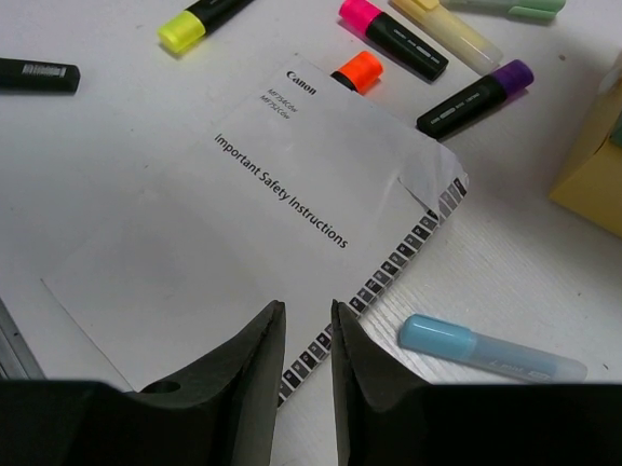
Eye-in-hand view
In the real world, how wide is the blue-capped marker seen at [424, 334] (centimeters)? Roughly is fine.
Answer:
2 cm
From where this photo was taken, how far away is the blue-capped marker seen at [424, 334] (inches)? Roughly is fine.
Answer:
11 in
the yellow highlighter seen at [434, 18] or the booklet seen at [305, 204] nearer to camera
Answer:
the booklet
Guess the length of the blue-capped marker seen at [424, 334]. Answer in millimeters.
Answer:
120 mm
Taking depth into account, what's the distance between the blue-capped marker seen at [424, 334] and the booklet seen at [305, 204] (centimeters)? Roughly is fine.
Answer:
12 cm
